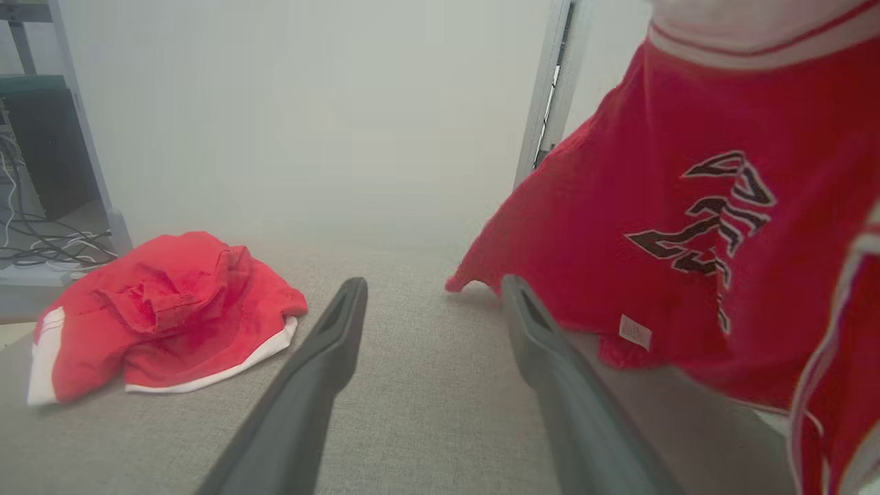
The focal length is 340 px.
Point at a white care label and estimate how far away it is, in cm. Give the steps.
Pixel: (634, 332)
Opposite edges: (620, 324), (650, 339)
Size in pixels = √((650 − 620)² + (339 − 324)²) = 34 px
Actual size ≈ 2.6 cm
Distance from the camera = focal length × actual size / size in pixels = 340 × 2.6 / 34 = 26.0 cm
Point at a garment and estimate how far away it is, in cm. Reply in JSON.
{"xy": [181, 313], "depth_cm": 21.8}
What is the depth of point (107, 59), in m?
0.629
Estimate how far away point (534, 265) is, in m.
0.285
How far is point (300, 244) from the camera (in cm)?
45.3
